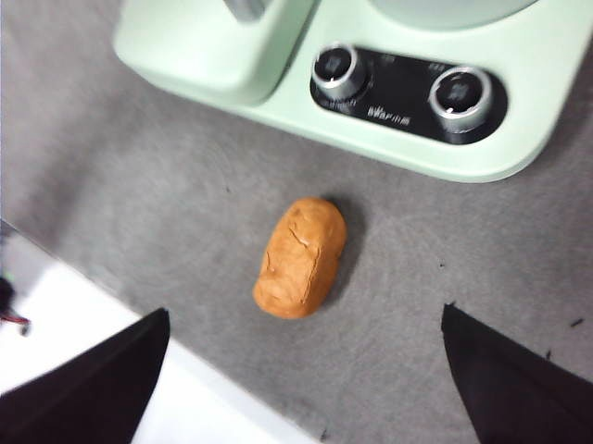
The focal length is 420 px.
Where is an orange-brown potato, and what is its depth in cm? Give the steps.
Location: (306, 245)
Edge pixels: (282, 316), (321, 199)
Apparent size = √((321 - 282)² + (316 - 199)²) = 123 px
Physical size ≈ 9.0 cm
Distance = focal length × physical size / apparent size = 420 × 9.0 / 123 = 30.7 cm
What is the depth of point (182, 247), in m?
0.395
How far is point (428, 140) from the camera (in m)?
0.261
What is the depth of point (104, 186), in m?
0.457
